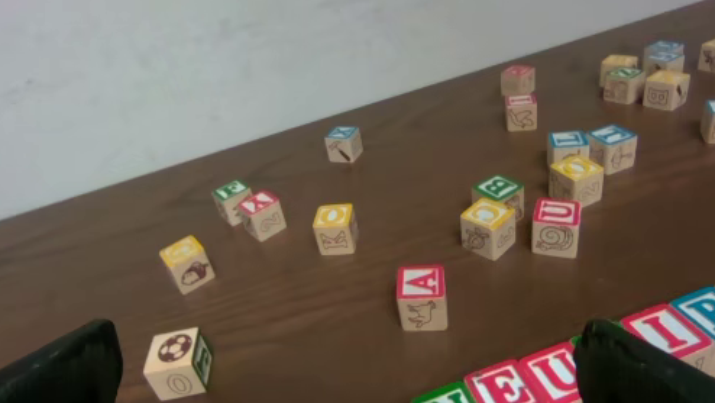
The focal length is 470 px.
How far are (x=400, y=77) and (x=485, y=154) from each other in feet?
0.686

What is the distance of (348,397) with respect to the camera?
0.280 m

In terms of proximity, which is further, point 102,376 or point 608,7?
point 608,7

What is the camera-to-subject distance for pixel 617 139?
1.299 feet

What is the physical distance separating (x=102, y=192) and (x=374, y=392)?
1.472 ft

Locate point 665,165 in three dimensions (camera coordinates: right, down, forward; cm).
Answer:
(26.6, -3.1, 41.1)

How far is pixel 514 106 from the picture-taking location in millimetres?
488

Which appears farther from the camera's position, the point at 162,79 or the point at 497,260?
the point at 162,79

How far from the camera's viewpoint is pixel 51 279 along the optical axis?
1.421 feet

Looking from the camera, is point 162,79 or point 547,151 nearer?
point 547,151

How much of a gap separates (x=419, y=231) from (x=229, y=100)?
1.028ft

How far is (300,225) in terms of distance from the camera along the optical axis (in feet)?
1.415

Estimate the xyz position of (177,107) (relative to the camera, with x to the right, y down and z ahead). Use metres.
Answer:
(-0.218, -0.113, 0.558)

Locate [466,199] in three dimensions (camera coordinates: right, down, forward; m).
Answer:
(0.097, -0.002, 0.421)

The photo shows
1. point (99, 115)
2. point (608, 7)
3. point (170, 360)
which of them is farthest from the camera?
point (608, 7)

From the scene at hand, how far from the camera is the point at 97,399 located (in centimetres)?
9.0

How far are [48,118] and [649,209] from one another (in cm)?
60.5

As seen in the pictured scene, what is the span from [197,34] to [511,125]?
36.6cm

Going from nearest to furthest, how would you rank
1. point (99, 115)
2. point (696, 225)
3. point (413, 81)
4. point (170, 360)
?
point (170, 360)
point (696, 225)
point (99, 115)
point (413, 81)

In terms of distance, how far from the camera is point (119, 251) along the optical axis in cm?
45.2

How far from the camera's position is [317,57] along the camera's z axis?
584 mm

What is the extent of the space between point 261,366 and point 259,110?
366mm

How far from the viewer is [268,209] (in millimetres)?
410
